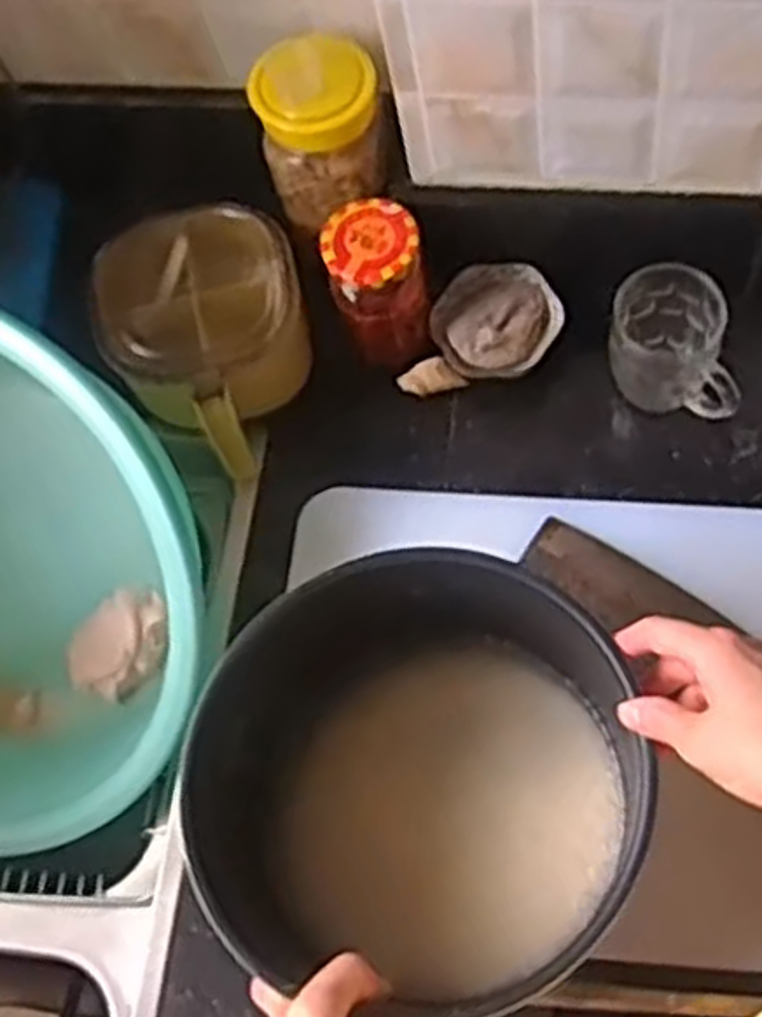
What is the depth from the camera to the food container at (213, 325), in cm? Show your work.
Edge pixels: (237, 205), (237, 482)
Actual span parallel to the image plane ≈ 19.8 cm
Span in the image = 482 − 205 = 277 px
Focal length ≈ 1110 px
Depth = focal length × actual span / span in the image = 1110 × 19.8 / 277 = 79.3 cm
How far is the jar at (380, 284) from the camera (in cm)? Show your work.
Edge pixels: (361, 199), (396, 372)
Actual span parallel to the image plane ≈ 12.3 cm
Span in the image = √((396 − 361)² + (372 − 199)²) = 177 px
Depth = focal length × actual span / span in the image = 1110 × 12.3 / 177 = 77.1 cm
